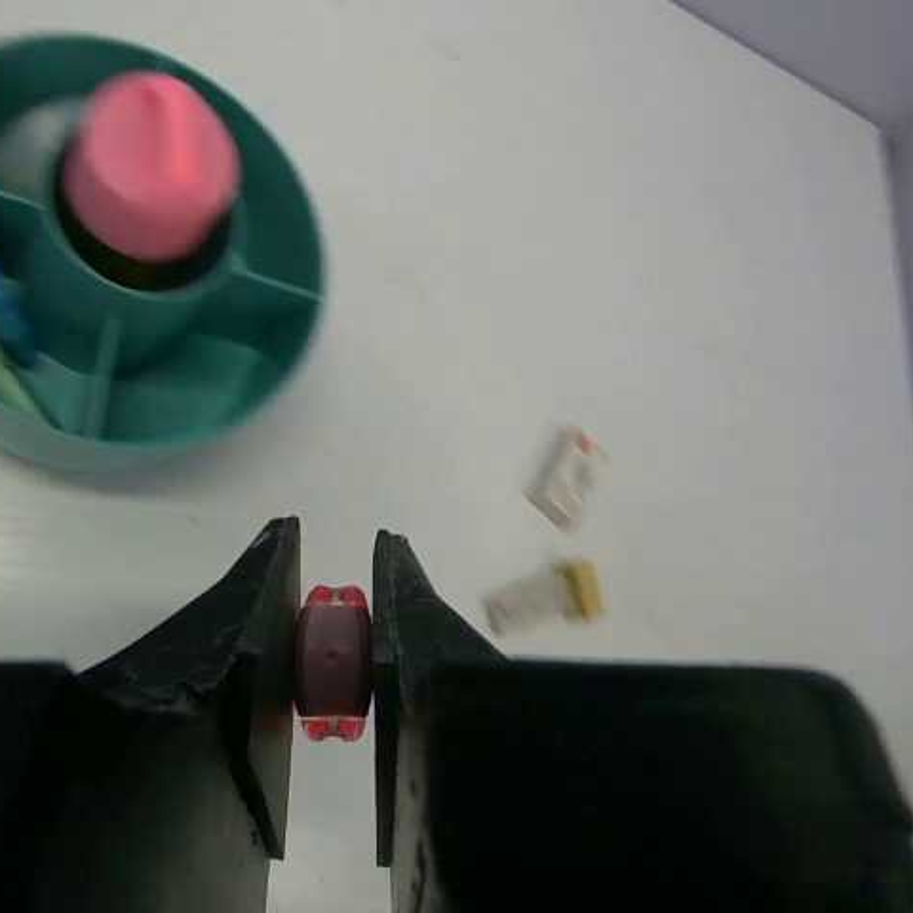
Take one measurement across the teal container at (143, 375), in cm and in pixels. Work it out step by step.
True span: about 15.7 cm
Edges: (12, 41), (184, 445)
Span in the image = sqrt((184 - 12)^2 + (445 - 41)^2) = 439 px
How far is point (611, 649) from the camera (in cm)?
45.4
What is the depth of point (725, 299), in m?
0.576
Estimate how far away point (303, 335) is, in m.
0.288
